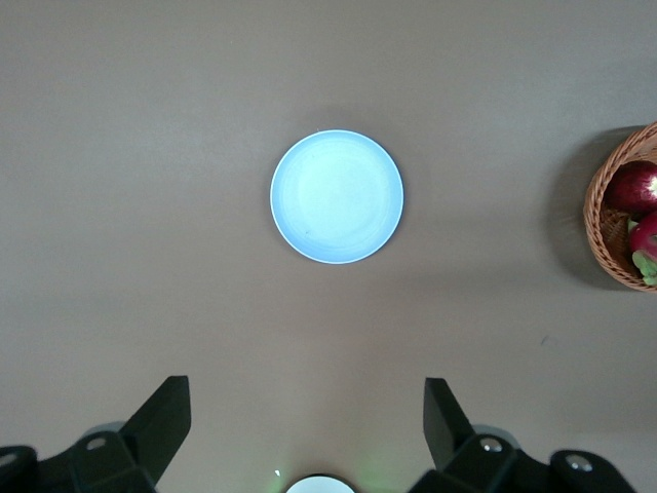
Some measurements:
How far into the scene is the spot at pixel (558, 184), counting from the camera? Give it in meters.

0.603 m

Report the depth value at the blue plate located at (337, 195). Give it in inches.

24.2 in

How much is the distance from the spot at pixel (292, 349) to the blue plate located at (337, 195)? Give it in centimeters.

26.9 cm

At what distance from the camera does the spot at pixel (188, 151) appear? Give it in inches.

24.2 in

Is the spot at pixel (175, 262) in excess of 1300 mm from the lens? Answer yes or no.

no

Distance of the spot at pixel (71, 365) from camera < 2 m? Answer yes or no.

yes

